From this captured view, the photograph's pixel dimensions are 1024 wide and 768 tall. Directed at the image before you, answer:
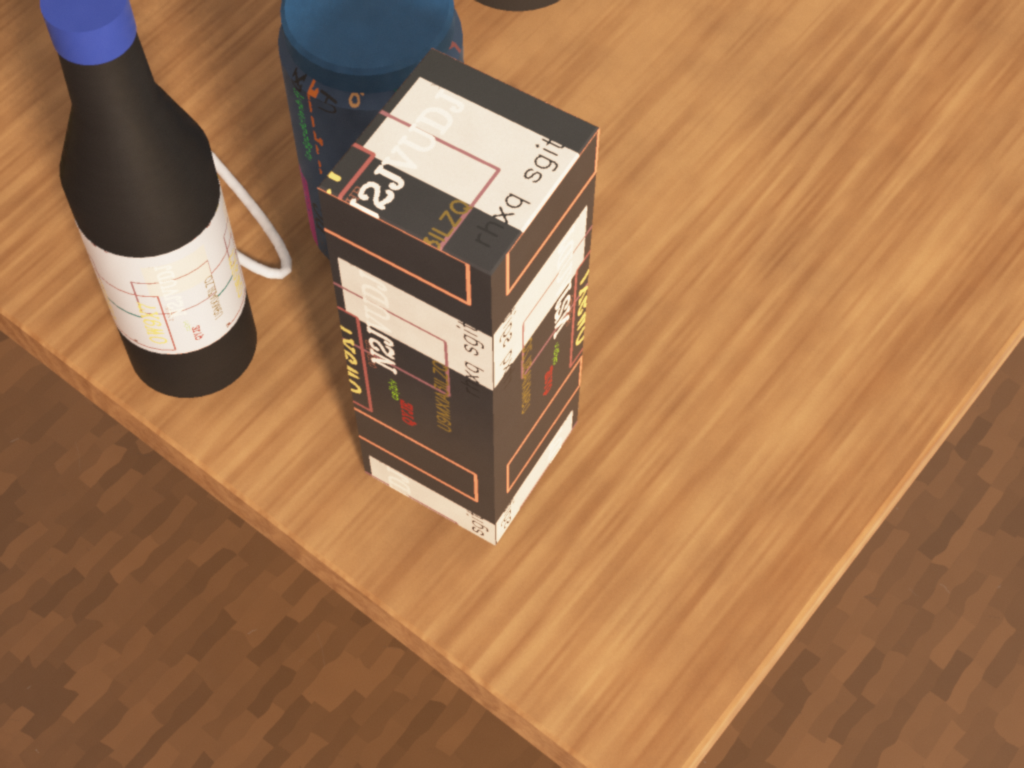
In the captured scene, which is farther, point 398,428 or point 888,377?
point 888,377

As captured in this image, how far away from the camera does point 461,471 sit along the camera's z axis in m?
0.683

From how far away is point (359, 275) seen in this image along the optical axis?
59.3 cm

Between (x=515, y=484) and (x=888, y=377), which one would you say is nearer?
(x=515, y=484)

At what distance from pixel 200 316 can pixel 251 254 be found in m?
0.099

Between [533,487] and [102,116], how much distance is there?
251 millimetres

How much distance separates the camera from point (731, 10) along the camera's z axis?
88.1 centimetres

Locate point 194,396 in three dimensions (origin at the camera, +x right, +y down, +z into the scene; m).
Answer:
(-0.146, 0.006, 0.764)

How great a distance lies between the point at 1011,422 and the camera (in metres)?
1.714

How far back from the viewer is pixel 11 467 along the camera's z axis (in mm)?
1686

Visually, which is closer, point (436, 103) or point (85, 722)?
point (436, 103)

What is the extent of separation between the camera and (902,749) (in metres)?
1.544

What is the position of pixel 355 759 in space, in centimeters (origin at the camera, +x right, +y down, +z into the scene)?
(-14.5, 34.7, 153.8)

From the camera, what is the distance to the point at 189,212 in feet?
2.147

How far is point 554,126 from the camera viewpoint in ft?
1.872

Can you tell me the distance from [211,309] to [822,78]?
347mm

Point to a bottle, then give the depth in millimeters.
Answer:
(149, 207), 641 millimeters

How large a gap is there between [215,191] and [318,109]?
0.056 m
